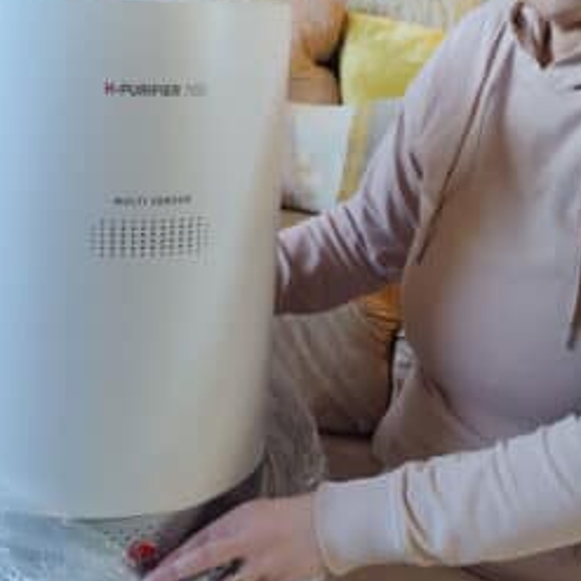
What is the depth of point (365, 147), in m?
1.58
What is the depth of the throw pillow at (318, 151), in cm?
160.6
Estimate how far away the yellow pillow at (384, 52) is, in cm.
180.5
